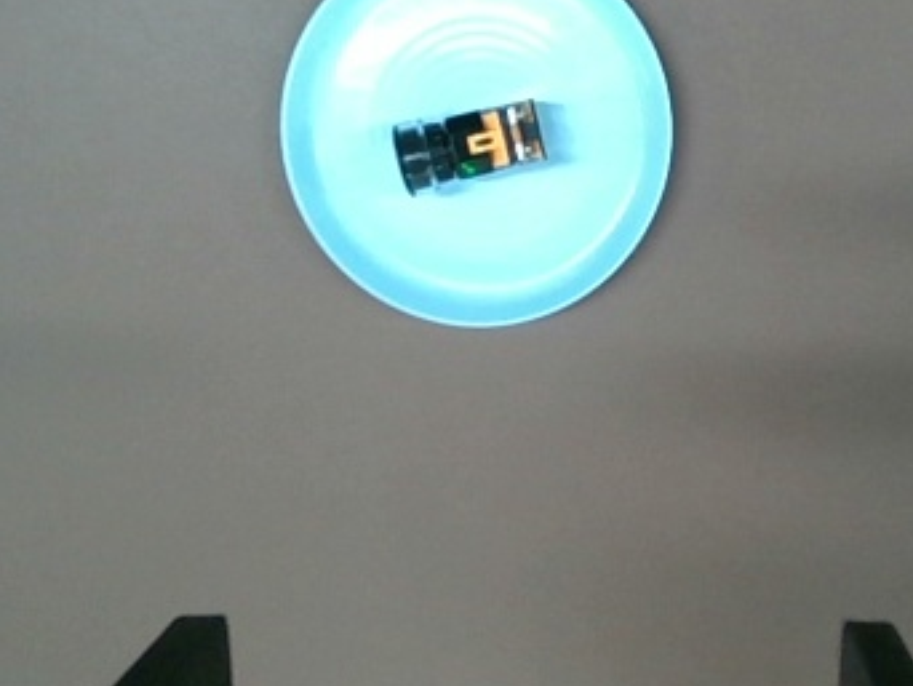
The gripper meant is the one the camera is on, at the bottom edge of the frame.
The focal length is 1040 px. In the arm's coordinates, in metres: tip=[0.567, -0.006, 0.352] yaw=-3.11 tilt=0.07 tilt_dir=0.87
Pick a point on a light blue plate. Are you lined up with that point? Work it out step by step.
Light blue plate: pixel (452, 22)
Where the gripper would land: (616, 309)
Offset right in the picture ~ -0.075 m
Offset up in the picture ~ 0.139 m
Picture right, in the arm's axes = (cos(yaw), sin(yaw)) = (cos(-3.11), sin(-3.11)) = (-1.000, -0.032)
Picture up, in the arm's axes = (-sin(yaw), cos(yaw)) = (0.032, -1.000)
Move = offset right * picture right + offset up * picture up = -0.075 * (-1.000, -0.032) + 0.139 * (0.032, -1.000) = (0.079, -0.137) m
Goal = tip + move = (0.567, -0.006) + (0.079, -0.137) = (0.646, -0.143) m
Length of the move = sqrt(0.079**2 + (-0.137)**2) = 0.158 m
Lined up (within 0.02 m)? 0.158 >= 0.02, so no
